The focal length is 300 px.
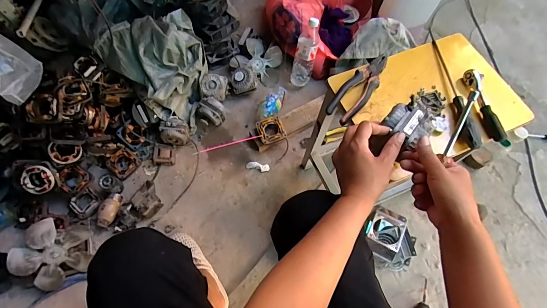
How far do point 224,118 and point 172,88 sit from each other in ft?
0.704

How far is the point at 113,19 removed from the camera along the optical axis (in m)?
1.065

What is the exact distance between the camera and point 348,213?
396 millimetres

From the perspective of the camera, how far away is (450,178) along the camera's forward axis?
400mm

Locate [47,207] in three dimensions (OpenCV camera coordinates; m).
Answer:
(-0.673, 0.158, 0.891)

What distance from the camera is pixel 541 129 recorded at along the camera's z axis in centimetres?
104.8

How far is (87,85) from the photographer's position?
2.897ft

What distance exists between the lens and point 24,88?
1.817 ft

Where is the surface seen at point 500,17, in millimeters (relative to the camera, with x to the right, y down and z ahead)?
(951, -570, 1287)

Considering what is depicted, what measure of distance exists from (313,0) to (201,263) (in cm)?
88.9

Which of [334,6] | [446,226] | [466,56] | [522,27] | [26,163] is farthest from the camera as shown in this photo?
[522,27]

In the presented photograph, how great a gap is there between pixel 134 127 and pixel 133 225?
31.8cm

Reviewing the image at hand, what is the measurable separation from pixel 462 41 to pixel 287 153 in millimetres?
554

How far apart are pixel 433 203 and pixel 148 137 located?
0.867 metres

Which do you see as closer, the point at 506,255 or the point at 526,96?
the point at 506,255

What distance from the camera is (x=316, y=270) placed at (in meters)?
0.344

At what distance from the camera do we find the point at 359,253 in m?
0.455

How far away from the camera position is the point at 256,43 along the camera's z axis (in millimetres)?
1082

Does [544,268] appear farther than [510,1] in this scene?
No

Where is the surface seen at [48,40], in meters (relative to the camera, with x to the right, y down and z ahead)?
(-0.750, -0.379, 0.999)

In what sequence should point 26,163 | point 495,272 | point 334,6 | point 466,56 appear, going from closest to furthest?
point 495,272 < point 466,56 < point 26,163 < point 334,6

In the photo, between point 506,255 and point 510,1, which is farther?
point 510,1

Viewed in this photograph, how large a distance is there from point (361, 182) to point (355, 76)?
0.828 feet
